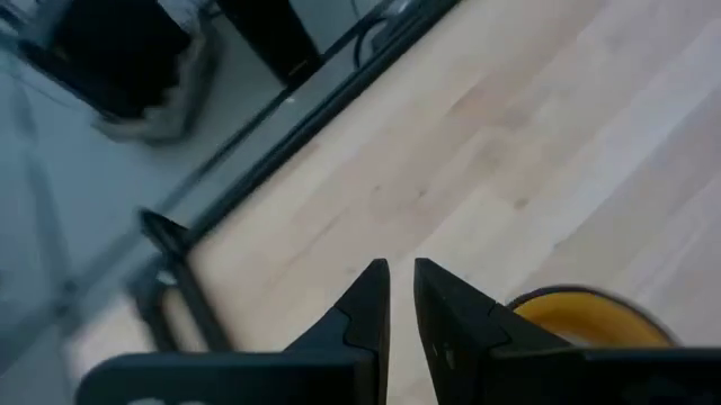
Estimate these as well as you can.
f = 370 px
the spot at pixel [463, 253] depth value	352 millimeters
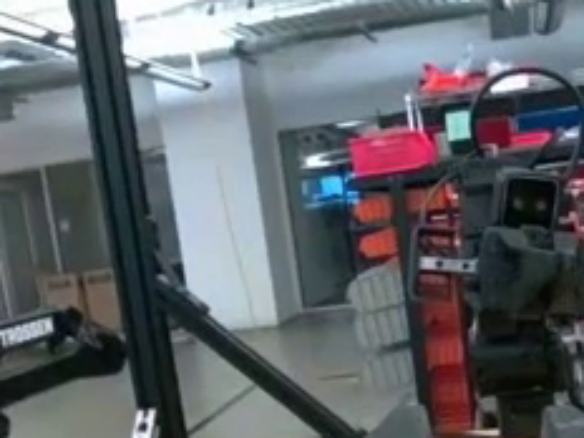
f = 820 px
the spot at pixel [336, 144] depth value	5712 millimeters
